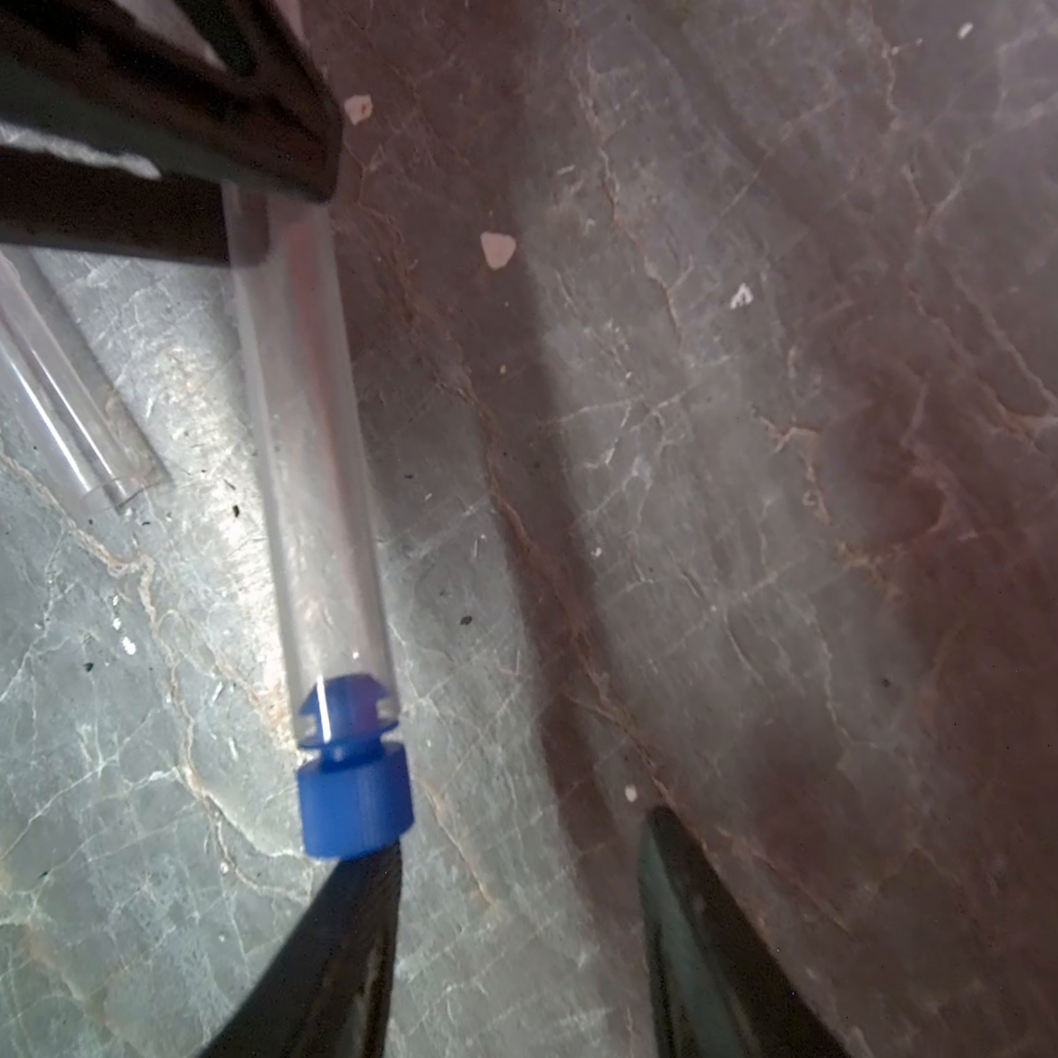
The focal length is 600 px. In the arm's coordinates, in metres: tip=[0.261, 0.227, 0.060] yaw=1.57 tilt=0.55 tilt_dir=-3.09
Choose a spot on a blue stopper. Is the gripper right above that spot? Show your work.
Blue stopper: pixel (354, 802)
Spot straight below the gripper: (522, 761)
Gap right in the picture ≈ -0.021 m
Gap up in the picture ≈ 0.013 m, after correcting for the viewing angle (in raw pixels, the point is below the landing spot)
Picture right, in the arm's axes = (cos(yaw), sin(yaw)) = (cos(1.57), sin(1.57)) = (0.001, 1.000)
Picture up, in the arm's axes = (-sin(yaw), cos(yaw)) = (-1.000, 0.001)
Move = gap right × picture right + gap up × picture up = -0.021 × (0.001, 1.000) + 0.013 × (-1.000, 0.001) = (-0.013, -0.021) m
Goal = tip + move = (0.261, 0.227) + (-0.013, -0.021) = (0.248, 0.206) m
Distance to move = √((-0.013)² + (-0.021)²) = 0.025 m
Lined up (within 0.02 m)? 0.025 ≥ 0.02, so no
